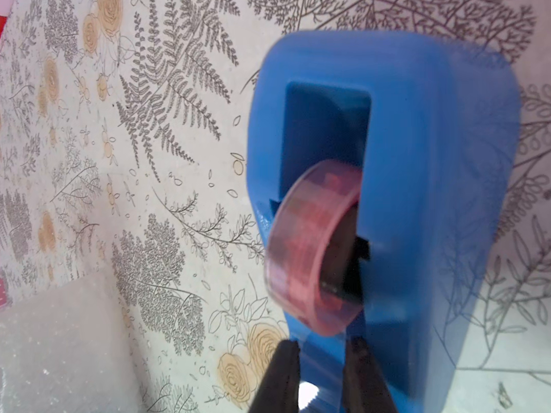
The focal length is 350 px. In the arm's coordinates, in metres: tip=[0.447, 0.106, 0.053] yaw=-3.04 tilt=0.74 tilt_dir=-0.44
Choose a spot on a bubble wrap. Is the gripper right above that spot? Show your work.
Bubble wrap: at (36, 391)
Where the gripper would land: (390, 304)
Gap right in the picture ~ -0.223 m
Gap up in the picture ~ -0.103 m
Picture right, in the arm's axes = (cos(yaw), sin(yaw)) = (cos(-3.04), sin(-3.04)) = (-0.995, -0.101)
Picture up, in the arm's axes = (-sin(yaw), cos(yaw)) = (0.101, -0.995)
Move = gap right * picture right + gap up * picture up = -0.223 * (-0.995, -0.101) + (-0.103) * (0.101, -0.995) = (0.211, 0.125) m
New position = tip + move = (0.447, 0.106) + (0.211, 0.125) = (0.658, 0.231) m
Length of the move = sqrt(0.211**2 + 0.125**2) = 0.245 m
Lined up (within 0.02 m)? 0.245 >= 0.02, so no
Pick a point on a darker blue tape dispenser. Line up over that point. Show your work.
Darker blue tape dispenser: at (385, 115)
Where the gripper would land: (390, 304)
Gap right in the picture ~ 0.023 m
Gap up in the picture ~ 0.062 m
Picture right, in the arm's axes = (cos(yaw), sin(yaw)) = (cos(-3.04), sin(-3.04)) = (-0.995, -0.101)
Picture up, in the arm's axes = (-sin(yaw), cos(yaw)) = (0.101, -0.995)
Move = gap right * picture right + gap up * picture up = 0.023 * (-0.995, -0.101) + 0.062 * (0.101, -0.995) = (-0.017, -0.064) m
New position = tip + move = (0.447, 0.106) + (-0.017, -0.064) = (0.430, 0.042) m
Length of the move = sqrt((-0.017)**2 + (-0.064)**2) = 0.066 m
Already lined up (within 0.02 m)? 0.066 >= 0.02, so no
